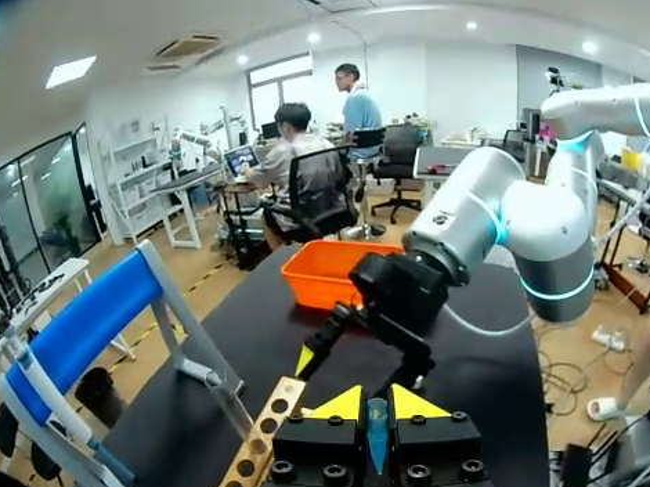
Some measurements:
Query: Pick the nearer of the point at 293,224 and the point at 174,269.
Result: the point at 293,224
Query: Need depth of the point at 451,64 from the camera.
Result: approximately 3.92 m
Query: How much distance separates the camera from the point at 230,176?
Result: approximately 2.13 m
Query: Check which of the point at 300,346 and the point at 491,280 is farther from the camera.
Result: the point at 491,280
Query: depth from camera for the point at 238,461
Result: approximately 0.24 m
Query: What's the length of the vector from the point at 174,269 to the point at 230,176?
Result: approximately 1.26 m
